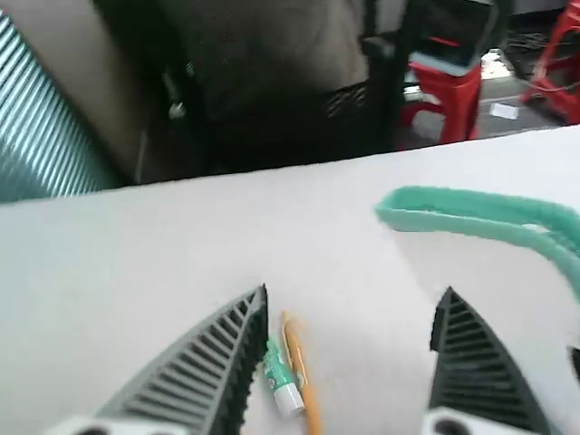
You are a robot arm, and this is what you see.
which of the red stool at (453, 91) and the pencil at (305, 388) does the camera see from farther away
The red stool
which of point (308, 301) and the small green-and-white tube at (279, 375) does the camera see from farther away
Point (308, 301)
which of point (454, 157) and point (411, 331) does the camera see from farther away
Point (454, 157)
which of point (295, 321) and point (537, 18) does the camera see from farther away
Point (537, 18)
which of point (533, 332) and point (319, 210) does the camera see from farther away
Point (319, 210)
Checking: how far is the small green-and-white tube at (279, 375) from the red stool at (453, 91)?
About 125.1 cm
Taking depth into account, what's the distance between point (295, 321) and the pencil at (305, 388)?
About 6.7 cm
